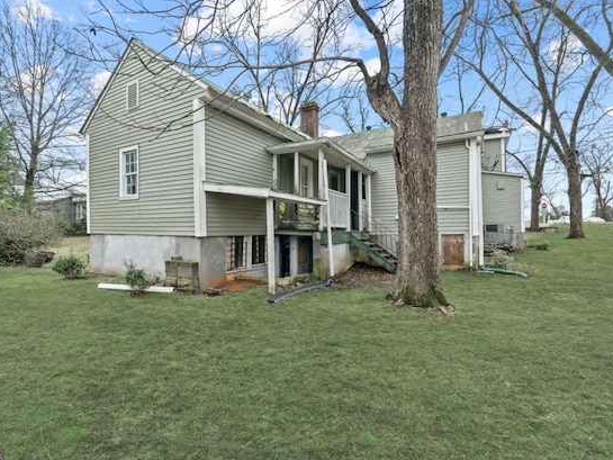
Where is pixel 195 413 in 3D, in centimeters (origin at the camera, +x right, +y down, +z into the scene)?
(-97, 159, 285)

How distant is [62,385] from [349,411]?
290 cm

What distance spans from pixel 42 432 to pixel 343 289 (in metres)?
6.64

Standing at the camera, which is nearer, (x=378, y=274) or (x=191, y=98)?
(x=191, y=98)

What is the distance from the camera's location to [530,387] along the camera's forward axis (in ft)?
11.2

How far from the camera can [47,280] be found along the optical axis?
28.8 feet

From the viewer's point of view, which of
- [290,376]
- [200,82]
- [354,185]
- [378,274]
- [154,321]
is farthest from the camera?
[354,185]

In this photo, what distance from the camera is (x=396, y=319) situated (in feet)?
18.5

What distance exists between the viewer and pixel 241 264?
388 inches

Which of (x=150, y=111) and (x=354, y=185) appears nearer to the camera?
(x=150, y=111)

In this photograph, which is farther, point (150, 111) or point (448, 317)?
point (150, 111)

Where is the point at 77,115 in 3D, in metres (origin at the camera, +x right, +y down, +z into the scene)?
(-16.12, -8.05, 22.88)

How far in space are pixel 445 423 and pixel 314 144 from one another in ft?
25.3

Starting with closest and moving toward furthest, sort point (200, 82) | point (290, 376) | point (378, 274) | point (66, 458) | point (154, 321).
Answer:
1. point (66, 458)
2. point (290, 376)
3. point (154, 321)
4. point (200, 82)
5. point (378, 274)

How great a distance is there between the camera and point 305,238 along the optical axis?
11.5m

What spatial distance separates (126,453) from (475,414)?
9.06 ft

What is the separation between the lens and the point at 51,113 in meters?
22.4

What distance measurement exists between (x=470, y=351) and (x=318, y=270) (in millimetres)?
5765

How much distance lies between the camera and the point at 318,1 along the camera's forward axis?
6378 millimetres

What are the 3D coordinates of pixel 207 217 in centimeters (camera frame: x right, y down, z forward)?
(-250, -31, 832)

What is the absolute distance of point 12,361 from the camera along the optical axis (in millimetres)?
3848

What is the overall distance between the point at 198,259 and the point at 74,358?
4286 mm

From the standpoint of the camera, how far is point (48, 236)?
42.2 ft
